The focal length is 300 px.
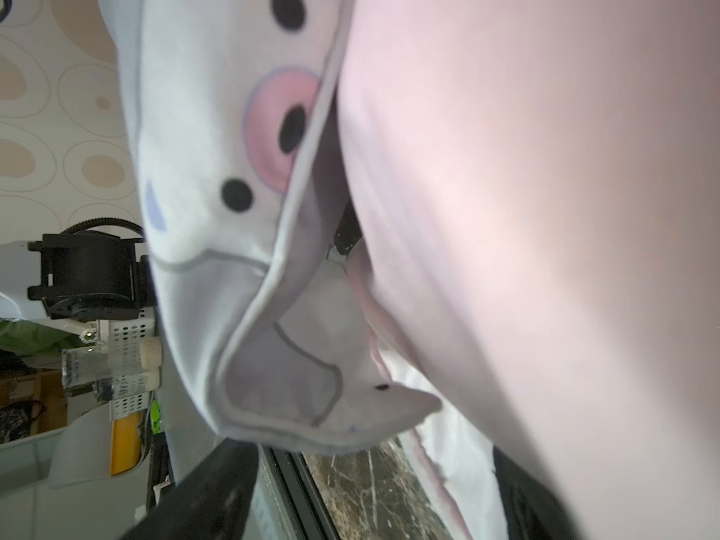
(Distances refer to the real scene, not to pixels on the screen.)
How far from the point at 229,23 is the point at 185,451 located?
0.632 meters

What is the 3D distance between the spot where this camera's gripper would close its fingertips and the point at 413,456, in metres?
0.067

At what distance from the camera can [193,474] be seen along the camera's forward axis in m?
0.074

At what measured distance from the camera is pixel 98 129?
0.507 metres

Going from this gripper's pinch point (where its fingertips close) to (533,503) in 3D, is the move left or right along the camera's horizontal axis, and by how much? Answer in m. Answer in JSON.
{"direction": "right", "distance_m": 0.036}

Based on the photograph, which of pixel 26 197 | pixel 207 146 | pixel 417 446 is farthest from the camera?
pixel 26 197

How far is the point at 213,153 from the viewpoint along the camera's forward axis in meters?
0.059

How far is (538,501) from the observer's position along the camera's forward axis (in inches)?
2.70

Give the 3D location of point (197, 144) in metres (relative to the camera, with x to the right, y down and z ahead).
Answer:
(-0.031, -0.022, 0.059)

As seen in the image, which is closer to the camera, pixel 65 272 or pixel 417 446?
pixel 417 446

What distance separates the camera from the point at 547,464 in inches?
2.68

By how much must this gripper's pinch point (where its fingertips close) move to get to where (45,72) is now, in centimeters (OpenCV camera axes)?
(-44.3, -30.7, 34.7)

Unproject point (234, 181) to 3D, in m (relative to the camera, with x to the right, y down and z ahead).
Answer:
(-0.025, -0.016, 0.061)

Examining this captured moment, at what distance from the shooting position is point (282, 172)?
2.51 inches

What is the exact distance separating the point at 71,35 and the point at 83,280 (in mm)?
348

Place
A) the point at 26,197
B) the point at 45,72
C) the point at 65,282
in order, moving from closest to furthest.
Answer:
the point at 65,282 → the point at 45,72 → the point at 26,197

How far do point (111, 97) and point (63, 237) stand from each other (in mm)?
285

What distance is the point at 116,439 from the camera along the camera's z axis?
38.15 inches

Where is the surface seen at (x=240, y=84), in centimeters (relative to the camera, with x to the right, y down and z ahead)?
(-2.2, -3.3, 5.8)

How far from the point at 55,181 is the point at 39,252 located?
28.9 centimetres

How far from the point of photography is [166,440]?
26.23 inches

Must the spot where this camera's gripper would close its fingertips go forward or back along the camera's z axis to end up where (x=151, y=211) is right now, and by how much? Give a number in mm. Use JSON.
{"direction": "back", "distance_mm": 34}

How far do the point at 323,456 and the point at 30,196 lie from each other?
24.47 inches

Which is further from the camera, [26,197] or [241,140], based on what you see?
[26,197]

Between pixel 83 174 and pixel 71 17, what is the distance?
21.1 cm

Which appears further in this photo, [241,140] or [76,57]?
[76,57]

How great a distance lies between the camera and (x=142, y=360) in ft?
2.171
